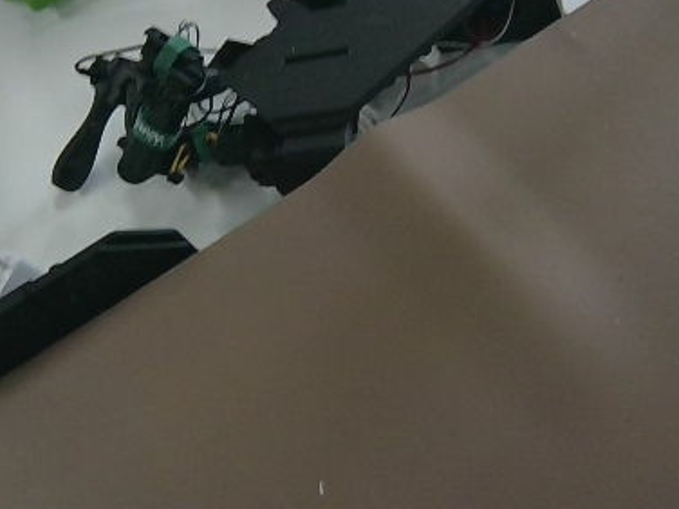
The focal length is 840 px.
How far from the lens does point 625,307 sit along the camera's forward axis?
0.439 metres

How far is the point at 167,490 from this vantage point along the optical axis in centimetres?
49.3

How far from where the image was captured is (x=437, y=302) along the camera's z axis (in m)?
0.475

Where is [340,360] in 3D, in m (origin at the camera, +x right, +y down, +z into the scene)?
(0.000, 0.060, 0.483)

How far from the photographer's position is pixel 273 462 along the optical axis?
47.5 cm

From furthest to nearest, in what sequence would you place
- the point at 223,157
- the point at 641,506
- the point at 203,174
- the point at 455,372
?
the point at 203,174 > the point at 223,157 > the point at 455,372 > the point at 641,506

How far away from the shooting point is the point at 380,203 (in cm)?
51.2

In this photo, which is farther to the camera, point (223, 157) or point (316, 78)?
point (223, 157)

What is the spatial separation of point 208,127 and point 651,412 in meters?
0.358

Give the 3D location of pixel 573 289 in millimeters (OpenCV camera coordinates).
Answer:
(124, 18, 451)

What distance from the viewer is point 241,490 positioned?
477 mm

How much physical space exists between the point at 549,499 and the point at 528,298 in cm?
10.3

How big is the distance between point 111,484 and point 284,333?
0.453 feet

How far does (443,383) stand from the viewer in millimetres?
458

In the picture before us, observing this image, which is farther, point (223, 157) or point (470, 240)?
point (223, 157)

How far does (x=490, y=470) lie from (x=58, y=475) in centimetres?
26.6

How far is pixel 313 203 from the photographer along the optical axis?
1.736ft

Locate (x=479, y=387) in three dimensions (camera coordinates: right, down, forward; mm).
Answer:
(74, 70, 450)

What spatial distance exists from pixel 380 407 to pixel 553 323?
103 millimetres

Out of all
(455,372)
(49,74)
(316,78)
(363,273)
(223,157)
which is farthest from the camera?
(49,74)

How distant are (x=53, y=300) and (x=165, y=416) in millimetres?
114

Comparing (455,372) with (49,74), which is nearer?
(455,372)

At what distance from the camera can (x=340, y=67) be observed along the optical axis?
54.9cm
